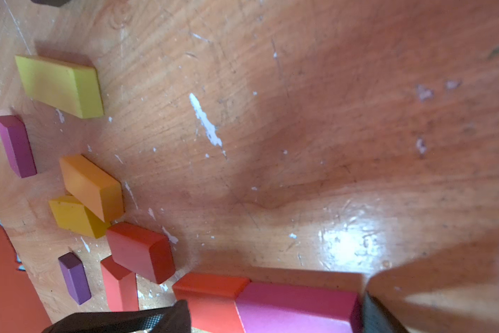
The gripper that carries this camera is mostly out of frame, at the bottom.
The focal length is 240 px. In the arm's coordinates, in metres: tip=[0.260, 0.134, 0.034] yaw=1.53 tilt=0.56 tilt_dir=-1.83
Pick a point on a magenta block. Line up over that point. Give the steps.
Magenta block: at (302, 327)
Where the gripper would land: (292, 292)
Offset right in the image ≈ 0.007 m
Offset up in the image ≈ -0.009 m
Image right, in the arm's axes = (cos(yaw), sin(yaw)) = (cos(1.53), sin(1.53)) = (0.041, 0.999)
Image up, in the arm's axes = (-sin(yaw), cos(yaw)) = (-0.999, 0.041)
Move = offset right × image right + offset up × image up = 0.007 × (0.041, 0.999) + (-0.009) × (-0.999, 0.041) = (0.009, 0.007) m
Goal = tip + move = (0.260, 0.134) + (0.009, 0.007) = (0.269, 0.141) m
Distance to move = √(0.009² + 0.007²) = 0.011 m
Lined up already (within 0.02 m)? 0.011 < 0.02, so yes
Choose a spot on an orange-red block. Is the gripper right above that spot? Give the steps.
Orange-red block: at (212, 305)
Where the gripper would land: (292, 292)
Offset right in the image ≈ -0.045 m
Offset up in the image ≈ -0.026 m
Image right, in the arm's axes = (cos(yaw), sin(yaw)) = (cos(1.53), sin(1.53)) = (0.041, 0.999)
Image up, in the arm's axes = (-sin(yaw), cos(yaw)) = (-0.999, 0.041)
Move = offset right × image right + offset up × image up = -0.045 × (0.041, 0.999) + (-0.026) × (-0.999, 0.041) = (0.024, -0.046) m
Goal = tip + move = (0.260, 0.134) + (0.024, -0.046) = (0.284, 0.088) m
Distance to move = √(0.024² + (-0.046)²) = 0.052 m
Lined up (within 0.02 m)? 0.052 ≥ 0.02, so no
